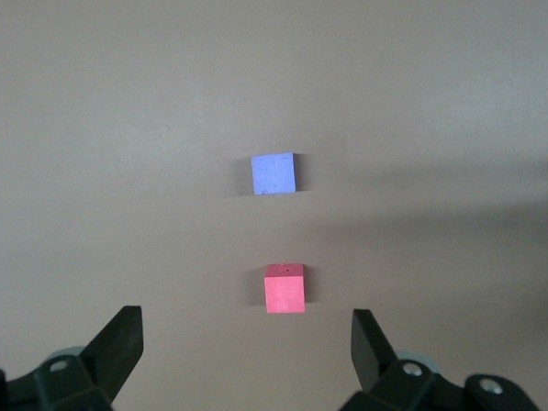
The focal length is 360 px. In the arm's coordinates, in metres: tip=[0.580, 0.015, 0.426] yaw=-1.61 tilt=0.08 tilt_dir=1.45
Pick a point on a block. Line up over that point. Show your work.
Block: pixel (284, 278)
Where the gripper would land: (284, 210)
Gap right in the picture ≈ -0.001 m
Gap up in the picture ≈ -0.099 m
Picture right, in the arm's axes = (cos(yaw), sin(yaw)) = (cos(-1.61), sin(-1.61)) = (-0.039, -0.999)
Picture up, in the arm's axes = (-sin(yaw), cos(yaw)) = (0.999, -0.039)
Move = gap right × picture right + gap up × picture up = -0.001 × (-0.039, -0.999) + (-0.099) × (0.999, -0.039) = (-0.099, 0.005) m
Target = tip + move = (0.580, 0.015) + (-0.099, 0.005) = (0.481, 0.020) m
Length of the move = √((-0.099)² + 0.005²) = 0.099 m
Already lined up (within 0.02 m)? 0.099 ≥ 0.02, so no
